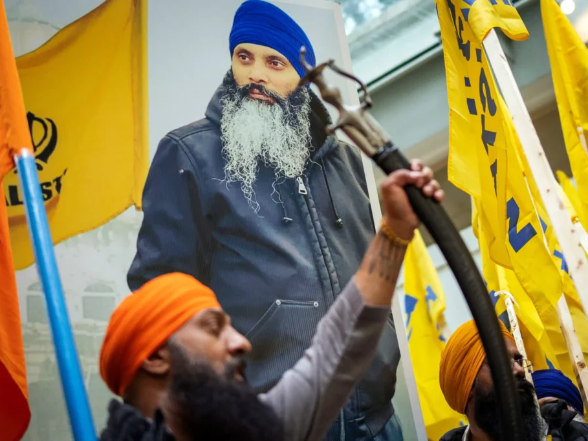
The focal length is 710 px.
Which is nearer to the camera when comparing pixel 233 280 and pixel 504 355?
pixel 504 355

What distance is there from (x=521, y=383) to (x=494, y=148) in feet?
2.88

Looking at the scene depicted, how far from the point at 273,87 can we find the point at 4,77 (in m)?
1.10

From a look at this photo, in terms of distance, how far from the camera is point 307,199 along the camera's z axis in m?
2.71

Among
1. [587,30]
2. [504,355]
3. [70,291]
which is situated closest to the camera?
[504,355]

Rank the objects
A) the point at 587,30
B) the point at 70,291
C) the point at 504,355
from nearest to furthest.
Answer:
the point at 504,355 → the point at 70,291 → the point at 587,30

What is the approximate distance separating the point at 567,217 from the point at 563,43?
79.4 inches

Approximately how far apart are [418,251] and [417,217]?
333cm

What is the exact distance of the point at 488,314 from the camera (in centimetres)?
148

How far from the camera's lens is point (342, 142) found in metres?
2.97

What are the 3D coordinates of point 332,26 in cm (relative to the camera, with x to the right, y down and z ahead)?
(17, -87, 316)

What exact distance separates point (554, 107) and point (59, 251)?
219 inches

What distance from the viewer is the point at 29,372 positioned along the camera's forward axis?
2.28 metres

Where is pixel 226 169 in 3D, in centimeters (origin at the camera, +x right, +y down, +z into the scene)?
(-25, -19, 265)

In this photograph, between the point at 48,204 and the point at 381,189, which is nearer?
the point at 381,189

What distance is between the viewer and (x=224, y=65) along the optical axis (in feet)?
9.30

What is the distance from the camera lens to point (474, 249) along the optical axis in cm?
770

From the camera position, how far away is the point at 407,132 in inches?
271

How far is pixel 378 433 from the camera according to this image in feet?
8.33

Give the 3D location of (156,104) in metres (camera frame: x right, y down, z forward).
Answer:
(-0.52, -0.44, 2.68)

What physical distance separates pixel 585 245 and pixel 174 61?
207 centimetres

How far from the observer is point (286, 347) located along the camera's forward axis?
7.99ft

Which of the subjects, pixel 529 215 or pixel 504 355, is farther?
pixel 529 215
